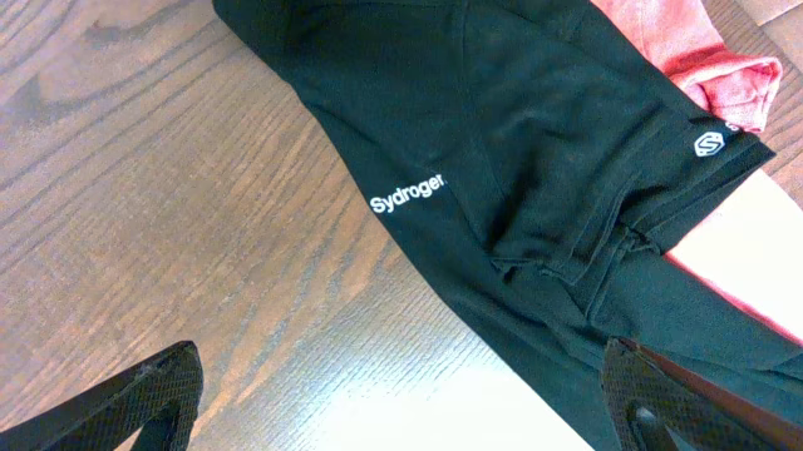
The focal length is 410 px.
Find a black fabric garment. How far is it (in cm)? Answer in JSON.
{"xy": [520, 139], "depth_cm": 29.6}
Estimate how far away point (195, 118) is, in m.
0.307
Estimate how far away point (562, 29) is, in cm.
28.8
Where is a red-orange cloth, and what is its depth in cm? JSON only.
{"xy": [729, 80], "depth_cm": 28.8}
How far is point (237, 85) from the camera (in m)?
0.308
